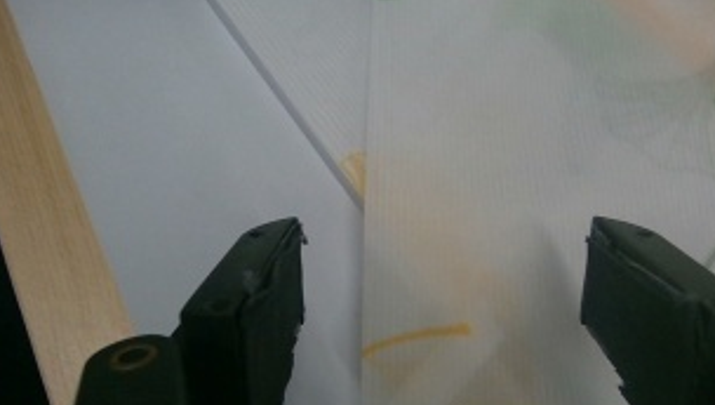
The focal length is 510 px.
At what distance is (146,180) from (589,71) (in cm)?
11.5

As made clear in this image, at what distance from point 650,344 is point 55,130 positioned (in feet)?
0.475

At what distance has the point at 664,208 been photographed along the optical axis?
0.372 feet

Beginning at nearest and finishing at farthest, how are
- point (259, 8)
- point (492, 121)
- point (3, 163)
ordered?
1. point (492, 121)
2. point (259, 8)
3. point (3, 163)

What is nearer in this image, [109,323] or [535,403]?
[535,403]

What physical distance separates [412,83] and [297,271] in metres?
0.063

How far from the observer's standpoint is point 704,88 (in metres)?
0.123

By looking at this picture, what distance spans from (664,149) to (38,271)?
0.175 m

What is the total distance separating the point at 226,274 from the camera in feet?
0.255

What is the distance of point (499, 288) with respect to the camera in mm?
111

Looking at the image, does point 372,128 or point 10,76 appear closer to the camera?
point 372,128

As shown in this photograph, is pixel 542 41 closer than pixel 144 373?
No

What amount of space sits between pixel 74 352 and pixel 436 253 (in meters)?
0.105

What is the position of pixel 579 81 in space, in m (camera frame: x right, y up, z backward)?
(0.057, 0.031, -0.128)

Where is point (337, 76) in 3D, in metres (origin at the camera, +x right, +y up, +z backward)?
(-0.005, 0.033, -0.136)

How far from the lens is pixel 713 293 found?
6.4 centimetres

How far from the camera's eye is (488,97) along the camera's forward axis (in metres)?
0.129

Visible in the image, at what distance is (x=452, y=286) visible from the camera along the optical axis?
0.369 feet

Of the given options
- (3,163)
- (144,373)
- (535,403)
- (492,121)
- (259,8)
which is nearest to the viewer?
(144,373)

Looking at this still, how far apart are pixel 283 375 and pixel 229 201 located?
56 mm

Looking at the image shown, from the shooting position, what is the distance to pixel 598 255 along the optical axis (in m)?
0.085

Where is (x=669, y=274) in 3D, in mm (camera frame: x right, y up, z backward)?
(45, -10, -69)

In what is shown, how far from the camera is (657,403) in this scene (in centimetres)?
6.9
